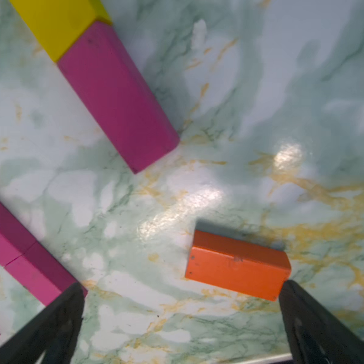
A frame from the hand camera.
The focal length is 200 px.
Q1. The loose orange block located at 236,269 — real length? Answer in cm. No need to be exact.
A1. 6 centimetres.

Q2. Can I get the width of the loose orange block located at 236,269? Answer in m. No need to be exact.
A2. 0.03 metres.

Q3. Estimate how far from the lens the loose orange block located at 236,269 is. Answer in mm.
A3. 125 millimetres.

